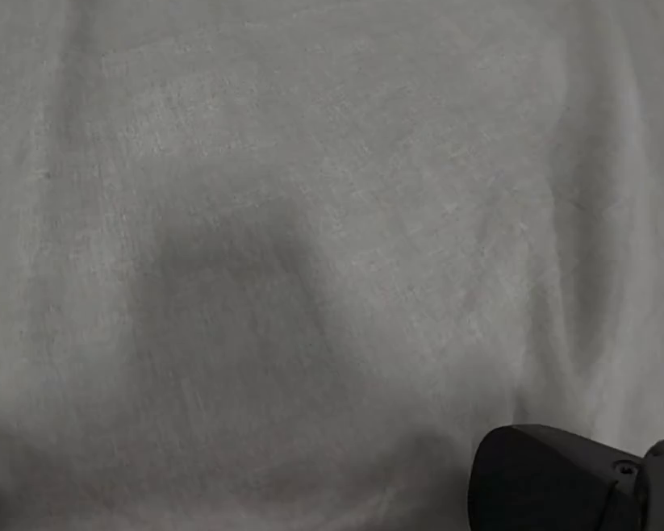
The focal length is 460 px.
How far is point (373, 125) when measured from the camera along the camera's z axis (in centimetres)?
13.2

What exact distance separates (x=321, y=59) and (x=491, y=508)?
0.138m

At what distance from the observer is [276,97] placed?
133 millimetres

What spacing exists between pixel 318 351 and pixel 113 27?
145 millimetres

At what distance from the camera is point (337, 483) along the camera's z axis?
0.082 meters

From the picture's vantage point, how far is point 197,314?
9.4 centimetres

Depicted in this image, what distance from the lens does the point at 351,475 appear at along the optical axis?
0.273 feet

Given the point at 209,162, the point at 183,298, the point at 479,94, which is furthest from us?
the point at 479,94

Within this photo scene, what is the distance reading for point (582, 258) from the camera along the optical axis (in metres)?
0.118

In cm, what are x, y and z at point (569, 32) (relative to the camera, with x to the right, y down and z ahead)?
(11.9, -10.3, 18.5)

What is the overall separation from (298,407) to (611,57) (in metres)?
0.204

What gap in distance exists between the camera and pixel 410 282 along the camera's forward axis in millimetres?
107

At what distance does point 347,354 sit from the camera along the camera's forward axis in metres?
0.095

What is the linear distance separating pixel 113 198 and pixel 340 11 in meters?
0.122

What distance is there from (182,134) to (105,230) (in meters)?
0.037

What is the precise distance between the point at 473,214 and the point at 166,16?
134 millimetres

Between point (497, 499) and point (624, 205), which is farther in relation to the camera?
point (624, 205)

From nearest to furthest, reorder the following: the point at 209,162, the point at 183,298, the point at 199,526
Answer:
the point at 199,526 → the point at 183,298 → the point at 209,162

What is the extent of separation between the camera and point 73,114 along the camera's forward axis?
118 millimetres

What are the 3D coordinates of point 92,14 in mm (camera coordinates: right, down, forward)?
(-95, -103, 150)

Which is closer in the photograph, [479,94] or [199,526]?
[199,526]

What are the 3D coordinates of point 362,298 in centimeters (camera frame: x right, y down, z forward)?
(0.7, 0.7, 10.3)

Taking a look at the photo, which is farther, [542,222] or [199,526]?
[542,222]
